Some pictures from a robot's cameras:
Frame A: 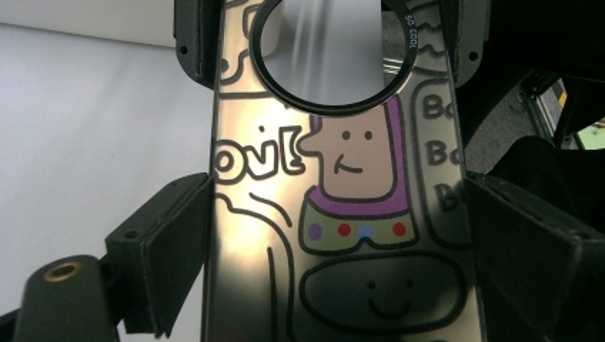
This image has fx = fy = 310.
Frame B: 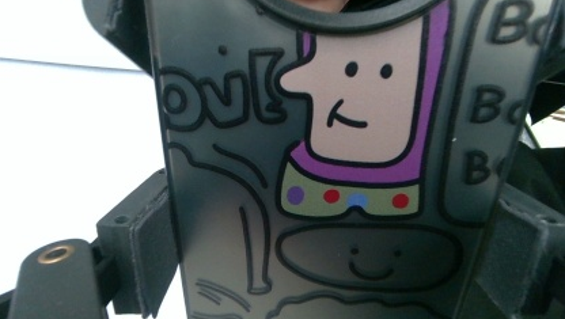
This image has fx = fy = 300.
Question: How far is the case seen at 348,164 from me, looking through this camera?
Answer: Estimated at 5.9 centimeters.

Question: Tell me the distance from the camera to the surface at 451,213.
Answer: Around 6.2 centimeters.

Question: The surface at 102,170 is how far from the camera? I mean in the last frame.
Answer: Close to 19.7 centimeters.

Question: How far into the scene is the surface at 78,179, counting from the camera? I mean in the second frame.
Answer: Roughly 19.1 centimeters from the viewpoint.

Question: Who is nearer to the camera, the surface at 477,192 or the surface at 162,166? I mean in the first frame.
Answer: The surface at 477,192 is the nearer one.

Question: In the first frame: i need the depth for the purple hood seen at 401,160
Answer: It's roughly 8.7 centimeters from the lens.

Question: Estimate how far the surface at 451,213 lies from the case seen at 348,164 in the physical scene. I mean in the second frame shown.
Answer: Looks like 2.5 centimeters.

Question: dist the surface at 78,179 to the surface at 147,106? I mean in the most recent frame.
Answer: Best guess: 7.3 centimeters.

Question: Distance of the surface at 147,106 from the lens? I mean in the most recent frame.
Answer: 23.0 centimeters, roughly.

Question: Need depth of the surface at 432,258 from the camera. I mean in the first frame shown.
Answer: The surface at 432,258 sits about 8.0 centimeters away.

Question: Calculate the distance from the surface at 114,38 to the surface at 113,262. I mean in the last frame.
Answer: Approximately 4.7 centimeters.

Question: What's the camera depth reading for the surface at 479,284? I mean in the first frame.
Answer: 7.9 centimeters, roughly.

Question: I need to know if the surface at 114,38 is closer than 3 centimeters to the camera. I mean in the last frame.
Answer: no

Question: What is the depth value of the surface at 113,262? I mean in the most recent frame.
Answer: The depth is 6.2 centimeters.

